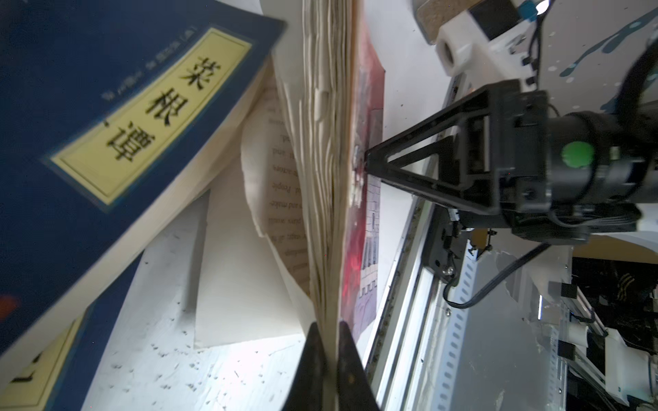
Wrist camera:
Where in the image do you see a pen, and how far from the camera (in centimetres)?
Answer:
Pen not found
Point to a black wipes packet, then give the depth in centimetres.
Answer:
Can't see any black wipes packet
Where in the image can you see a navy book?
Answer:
[117, 149]
